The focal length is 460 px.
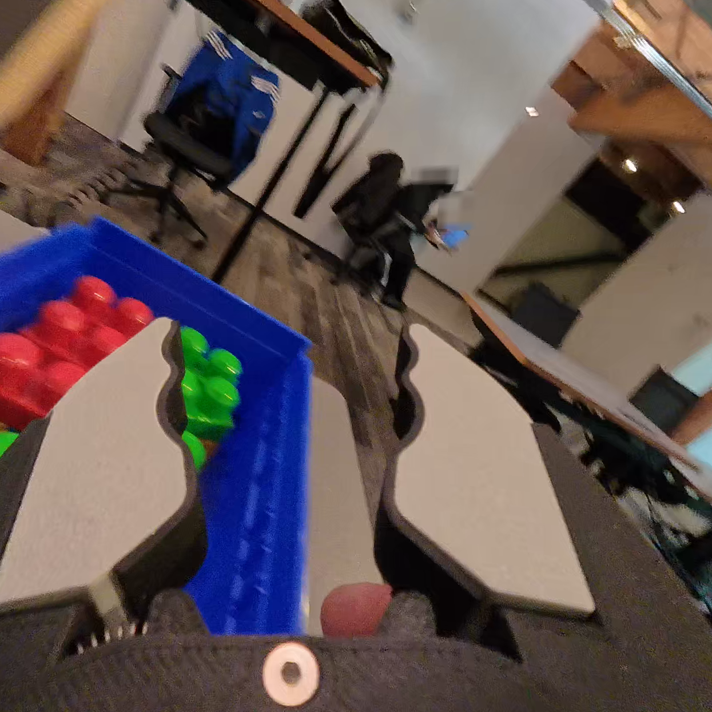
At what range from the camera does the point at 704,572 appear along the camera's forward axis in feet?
11.579

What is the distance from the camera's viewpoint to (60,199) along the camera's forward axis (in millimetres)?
2171

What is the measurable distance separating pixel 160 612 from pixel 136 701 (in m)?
0.011

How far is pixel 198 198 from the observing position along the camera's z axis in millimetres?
3707

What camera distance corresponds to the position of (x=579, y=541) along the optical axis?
0.246 feet

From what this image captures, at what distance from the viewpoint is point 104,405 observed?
87mm

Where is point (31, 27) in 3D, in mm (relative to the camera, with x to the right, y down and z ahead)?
(-167, -168, 211)

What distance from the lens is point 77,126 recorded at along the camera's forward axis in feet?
10.574

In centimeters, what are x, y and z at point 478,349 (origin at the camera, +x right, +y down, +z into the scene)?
(56.8, -3.6, 238.1)

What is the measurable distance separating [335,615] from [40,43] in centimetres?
33.2

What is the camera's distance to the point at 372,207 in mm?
3804

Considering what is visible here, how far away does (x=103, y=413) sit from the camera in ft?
0.279

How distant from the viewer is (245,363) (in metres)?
0.412

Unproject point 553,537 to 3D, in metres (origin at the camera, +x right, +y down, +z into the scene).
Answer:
(0.028, 0.027, 0.075)
